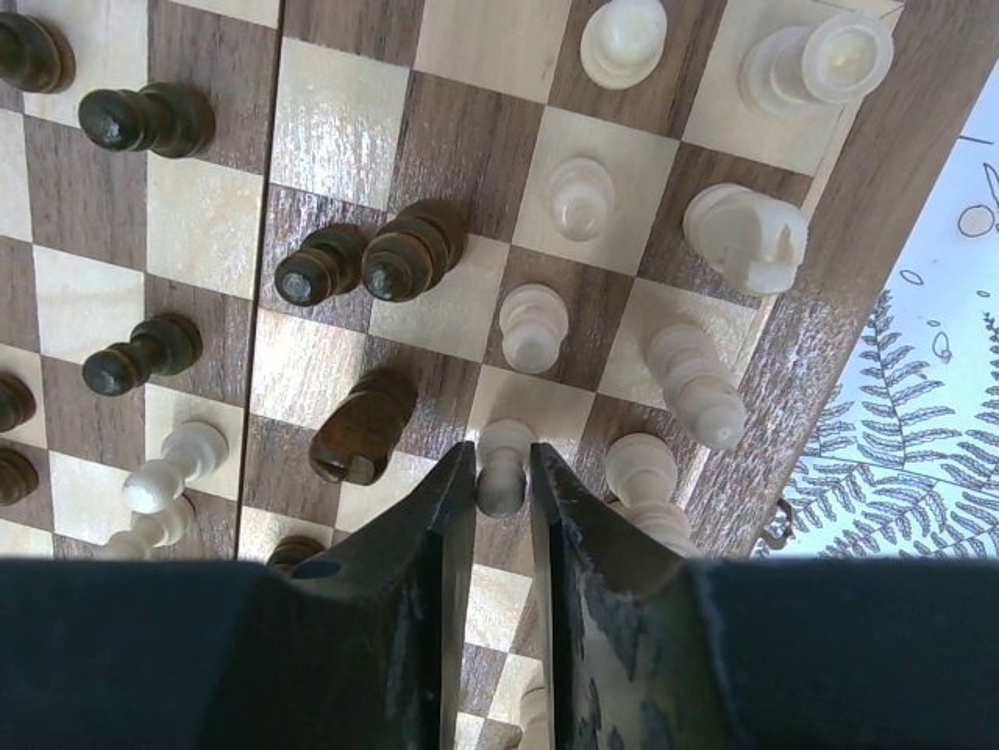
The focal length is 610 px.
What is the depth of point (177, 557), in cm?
18.7
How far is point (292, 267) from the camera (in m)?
0.121
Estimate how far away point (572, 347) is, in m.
0.150
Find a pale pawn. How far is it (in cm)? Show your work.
Location: (195, 449)
Edges: (135, 509), (214, 430)
Size in pixels = √((214 − 135)² + (509 − 430)²) = 112 px
True size ≈ 2.8 cm
Distance from the camera = focal length × true size ÷ size in pixels = 610 × 2.8 ÷ 112 = 15.2 cm
